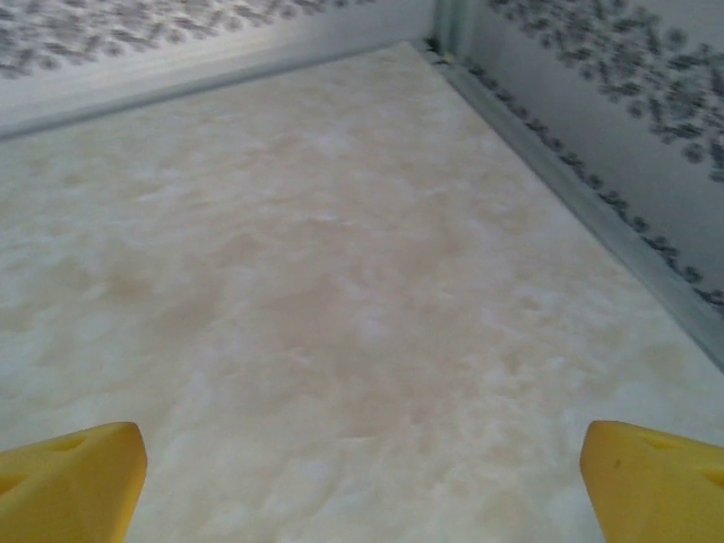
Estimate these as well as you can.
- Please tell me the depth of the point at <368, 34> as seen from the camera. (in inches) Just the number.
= 20.4
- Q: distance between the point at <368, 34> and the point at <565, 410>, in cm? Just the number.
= 45.8
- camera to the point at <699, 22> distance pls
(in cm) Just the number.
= 29.3
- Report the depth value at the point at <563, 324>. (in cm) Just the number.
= 29.5
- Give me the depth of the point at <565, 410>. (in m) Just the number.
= 0.261
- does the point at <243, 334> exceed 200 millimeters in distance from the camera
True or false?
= True
